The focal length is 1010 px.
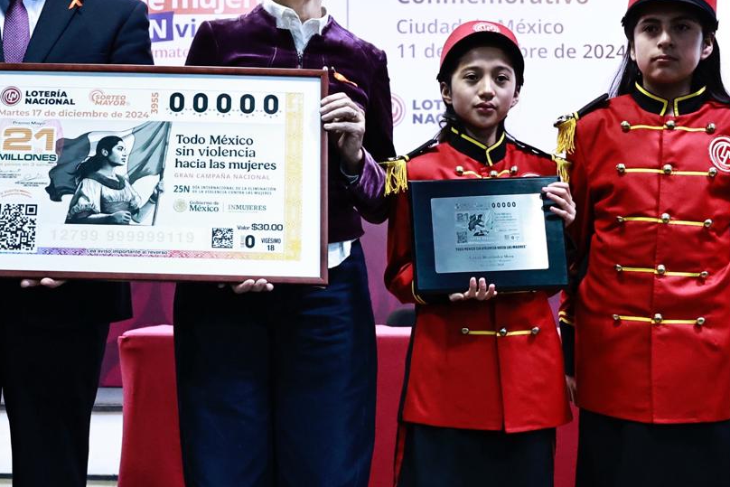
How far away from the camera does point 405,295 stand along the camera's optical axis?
233cm

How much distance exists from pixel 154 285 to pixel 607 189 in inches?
156

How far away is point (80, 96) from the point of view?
6.71 feet

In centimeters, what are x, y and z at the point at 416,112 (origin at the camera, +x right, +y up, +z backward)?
(27, 72, -576)

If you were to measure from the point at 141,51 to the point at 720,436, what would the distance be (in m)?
1.52

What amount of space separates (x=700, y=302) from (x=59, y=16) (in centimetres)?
150

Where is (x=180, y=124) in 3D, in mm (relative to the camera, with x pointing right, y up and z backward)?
(-383, 245, -2078)

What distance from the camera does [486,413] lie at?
7.18 ft

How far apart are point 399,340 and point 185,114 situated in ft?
5.78

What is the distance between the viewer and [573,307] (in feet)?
7.78

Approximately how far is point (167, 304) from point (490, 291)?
13.0 ft

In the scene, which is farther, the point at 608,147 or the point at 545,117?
the point at 545,117

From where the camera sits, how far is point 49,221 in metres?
1.97

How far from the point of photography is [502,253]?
2170mm

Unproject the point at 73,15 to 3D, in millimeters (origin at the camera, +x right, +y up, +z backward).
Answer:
(-639, 497, -2197)

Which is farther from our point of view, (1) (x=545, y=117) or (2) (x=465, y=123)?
(1) (x=545, y=117)

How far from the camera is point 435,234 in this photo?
2.20 m

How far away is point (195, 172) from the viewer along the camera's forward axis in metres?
2.05

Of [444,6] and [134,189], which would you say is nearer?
[134,189]

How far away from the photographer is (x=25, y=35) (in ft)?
7.20

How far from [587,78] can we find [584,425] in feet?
12.2
